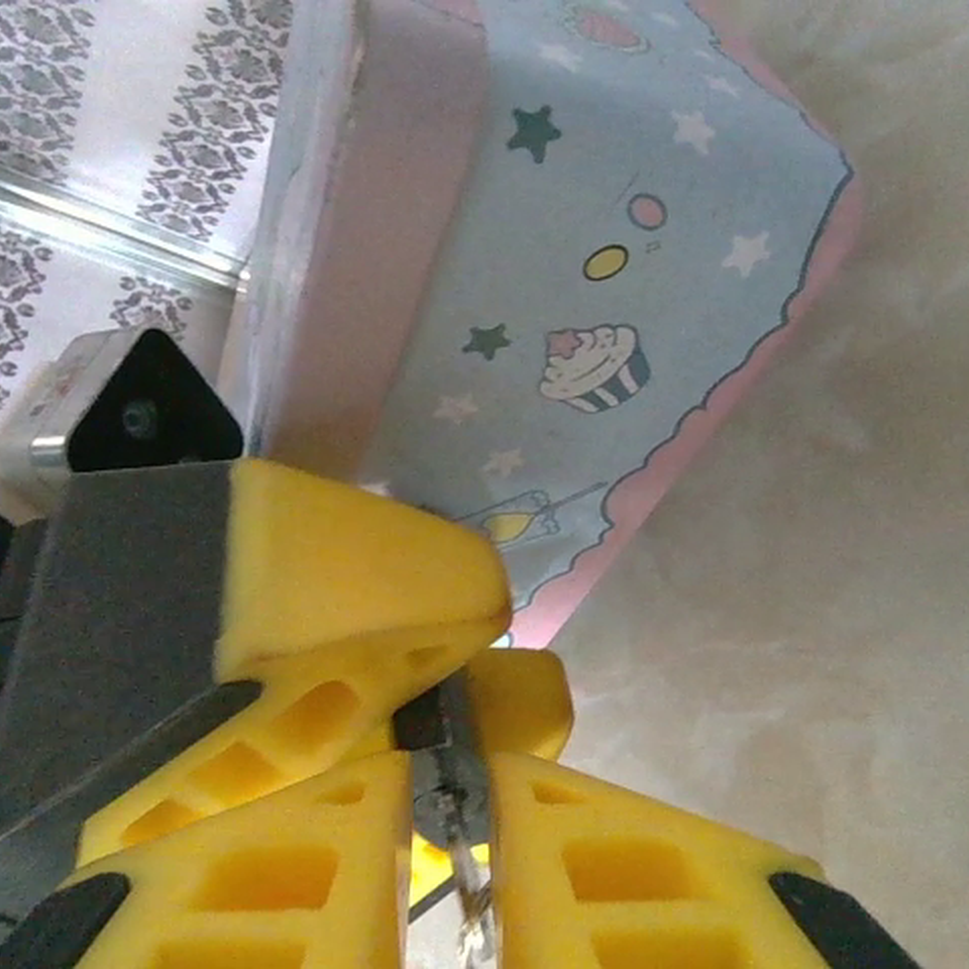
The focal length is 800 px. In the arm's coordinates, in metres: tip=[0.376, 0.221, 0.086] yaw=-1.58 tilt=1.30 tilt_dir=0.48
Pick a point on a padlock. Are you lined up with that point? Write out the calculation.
Padlock: at (431, 721)
Going straight down, the gripper lands at: (855, 838)
Gap right in the picture ≈ -0.005 m
Gap up in the picture ≈ 0.010 m
Picture right, in the arm's axes = (cos(yaw), sin(yaw)) = (cos(-1.58), sin(-1.58)) = (-0.009, -1.000)
Picture up, in the arm's axes = (-sin(yaw), cos(yaw)) = (1.000, -0.009)
Move = gap right × picture right + gap up × picture up = -0.005 × (-0.009, -1.000) + 0.010 × (1.000, -0.009) = (0.010, 0.005) m
New position = tip + move = (0.376, 0.221) + (0.010, 0.005) = (0.386, 0.226) m
Distance to move = √(0.010² + 0.005²) = 0.011 m
Lined up (within 0.02 m)? 0.011 < 0.02, so yes
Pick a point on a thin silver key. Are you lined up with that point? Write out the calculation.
Thin silver key: at (473, 897)
Going straight down, the gripper lands at: (855, 838)
Gap right in the picture ≈ -0.008 m
Gap up in the picture ≈ -0.010 m
Picture right, in the arm's axes = (cos(yaw), sin(yaw)) = (cos(-1.58), sin(-1.58)) = (-0.009, -1.000)
Picture up, in the arm's axes = (-sin(yaw), cos(yaw)) = (1.000, -0.009)
Move = gap right × picture right + gap up × picture up = -0.008 × (-0.009, -1.000) + (-0.010) × (1.000, -0.009) = (-0.010, 0.008) m
New position = tip + move = (0.376, 0.221) + (-0.010, 0.008) = (0.366, 0.229) m
Distance to move = √((-0.010)² + 0.008²) = 0.013 m
Lined up (within 0.02 m)? 0.013 < 0.02, so yes
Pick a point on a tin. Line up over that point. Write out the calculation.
Tin: at (608, 261)
Going straight down, the gripper lands at: (855, 838)
Gap right in the picture ≈ 0.032 m (as if seen from straight overhead; perspective puts the point's pixel left of the landing spot)
Gap up in the picture ≈ 0.061 m
Picture right, in the arm's axes = (cos(yaw), sin(yaw)) = (cos(-1.58), sin(-1.58)) = (-0.009, -1.000)
Picture up, in the arm's axes = (-sin(yaw), cos(yaw)) = (1.000, -0.009)
Move = gap right × picture right + gap up × picture up = 0.032 × (-0.009, -1.000) + 0.061 × (1.000, -0.009) = (0.061, -0.033) m
New position = tip + move = (0.376, 0.221) + (0.061, -0.033) = (0.437, 0.188) m
Distance to move = √(0.061² + (-0.033)²) = 0.069 m
Lined up to begin with (within 0.02 m)? 0.069 ≥ 0.02, so no
